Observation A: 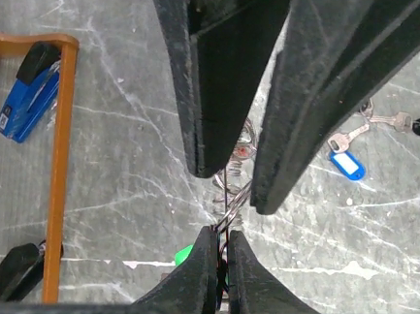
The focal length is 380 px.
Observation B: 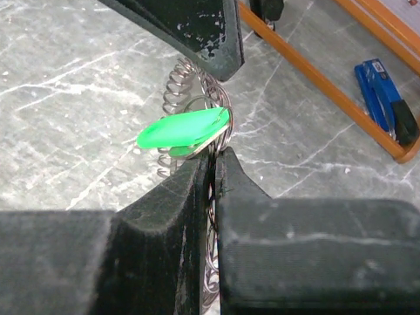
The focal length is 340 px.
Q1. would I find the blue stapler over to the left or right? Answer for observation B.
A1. right

